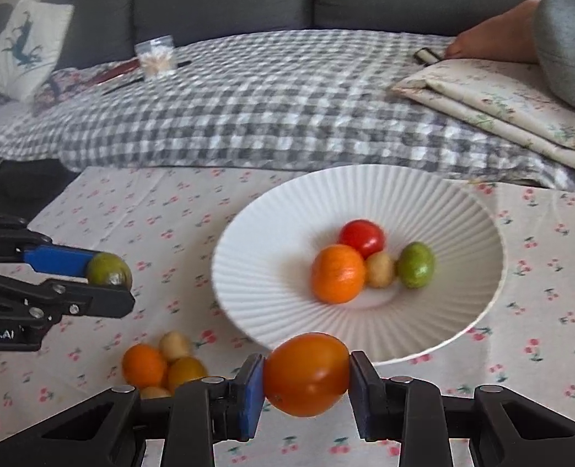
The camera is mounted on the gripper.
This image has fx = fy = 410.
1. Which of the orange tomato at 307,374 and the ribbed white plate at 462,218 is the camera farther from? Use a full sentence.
Seen from the camera, of the orange tomato at 307,374 and the ribbed white plate at 462,218 the further one is the ribbed white plate.
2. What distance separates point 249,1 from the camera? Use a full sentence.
Measured from the camera, point 249,1 is 91.0 centimetres away.
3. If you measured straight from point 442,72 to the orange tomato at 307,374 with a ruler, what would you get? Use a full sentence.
Taking depth into account, point 442,72 and the orange tomato at 307,374 are 47.2 centimetres apart.
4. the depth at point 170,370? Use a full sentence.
The range from the camera to point 170,370 is 26.3 centimetres.
